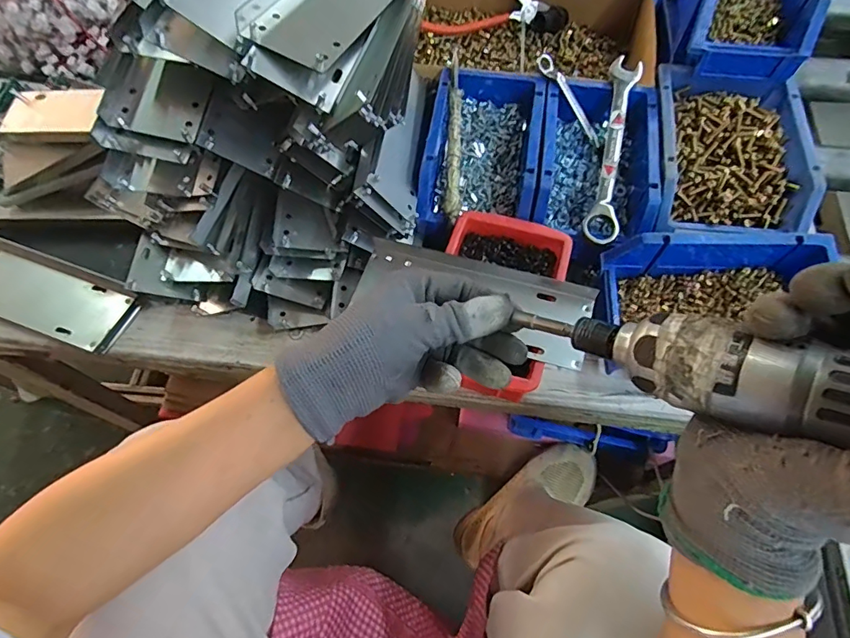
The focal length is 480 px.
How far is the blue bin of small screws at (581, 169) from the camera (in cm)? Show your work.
Edges: (609, 81), (587, 284)
Actual span ≈ 18.8 cm
Span in the image = √((609 - 587)² + (284 - 81)²) = 204 px
Distance from the camera = focal length · actual span / span in the image = 480 · 18.8 / 204 = 44.2 cm
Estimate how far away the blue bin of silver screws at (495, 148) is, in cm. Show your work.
Edges: (464, 70), (442, 250)
Actual span ≈ 17.3 cm
Span in the image = √((464 - 442)² + (250 - 70)²) = 181 px
Distance from the camera = focal length · actual span / span in the image = 480 · 17.3 / 181 = 45.9 cm
